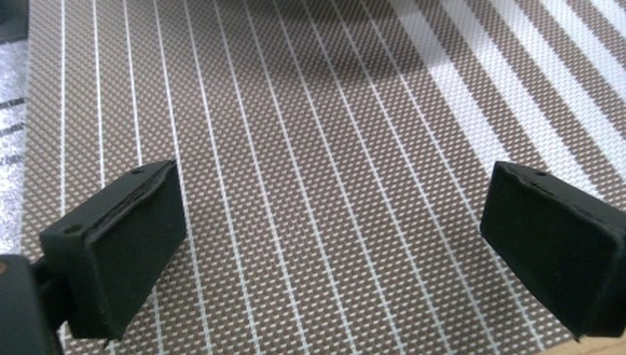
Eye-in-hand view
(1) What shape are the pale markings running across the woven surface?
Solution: They are long, straight stripes, some thin and some wide.
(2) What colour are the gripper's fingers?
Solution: The gripper's fingers are black.
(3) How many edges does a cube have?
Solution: Twelve edges
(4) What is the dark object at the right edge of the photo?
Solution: A gripper finger
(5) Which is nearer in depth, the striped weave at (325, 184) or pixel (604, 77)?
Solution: the striped weave at (325, 184)
